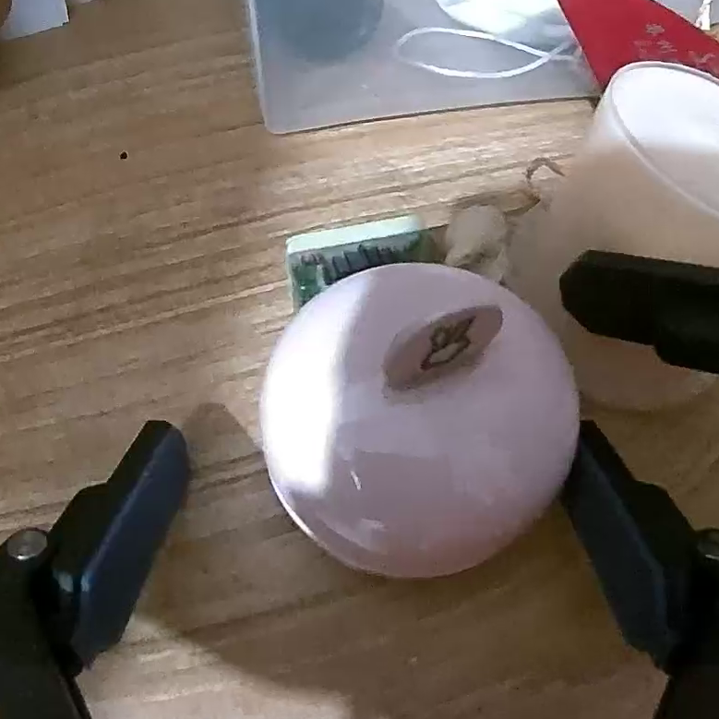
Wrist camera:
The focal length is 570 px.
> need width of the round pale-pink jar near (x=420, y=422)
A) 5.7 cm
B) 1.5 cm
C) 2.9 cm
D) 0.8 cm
A) 5.7 cm
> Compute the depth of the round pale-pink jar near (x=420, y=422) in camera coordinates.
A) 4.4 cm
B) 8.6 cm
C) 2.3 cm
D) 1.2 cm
B) 8.6 cm
